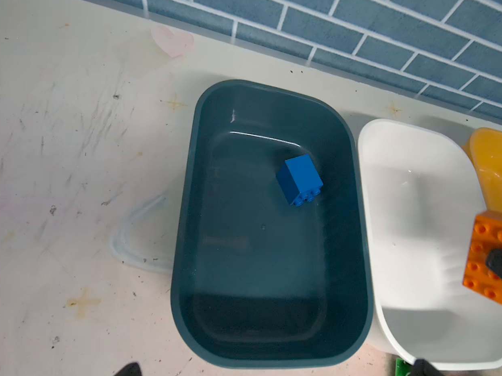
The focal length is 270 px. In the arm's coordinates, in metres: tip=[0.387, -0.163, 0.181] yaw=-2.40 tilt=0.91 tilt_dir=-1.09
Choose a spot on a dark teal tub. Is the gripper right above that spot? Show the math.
Dark teal tub: pixel (272, 297)
Spot straight below the gripper: (224, 356)
Offset right in the picture ≈ 0.055 m
Offset up in the picture ≈ 0.045 m
Picture right, in the arm's axes = (cos(yaw), sin(yaw)) = (cos(-2.40), sin(-2.40)) = (-0.737, -0.675)
Picture up, in the arm's axes = (-sin(yaw), cos(yaw)) = (0.675, -0.737)
Move = offset right × picture right + offset up × picture up = 0.055 × (-0.737, -0.675) + 0.045 × (0.675, -0.737) = (-0.010, -0.070) m
Target = tip + move = (0.387, -0.163) + (-0.010, -0.070) = (0.377, -0.233) m
Length of the move = √((-0.010)² + (-0.070)²) = 0.071 m
Lined up (within 0.02 m)? 0.071 ≥ 0.02, so no
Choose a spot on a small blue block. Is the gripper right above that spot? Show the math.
Small blue block: pixel (299, 179)
Spot straight below the gripper: (224, 356)
Offset right in the picture ≈ 0.075 m
Offset up in the picture ≈ 0.156 m
Picture right, in the arm's axes = (cos(yaw), sin(yaw)) = (cos(-2.40), sin(-2.40)) = (-0.737, -0.675)
Picture up, in the arm's axes = (-sin(yaw), cos(yaw)) = (0.675, -0.737)
Move = offset right × picture right + offset up × picture up = 0.075 × (-0.737, -0.675) + 0.156 × (0.675, -0.737) = (0.050, -0.166) m
Target = tip + move = (0.387, -0.163) + (0.050, -0.166) = (0.437, -0.329) m
Length of the move = √(0.050² + (-0.166)²) = 0.173 m
Lined up (within 0.02 m)? 0.173 ≥ 0.02, so no
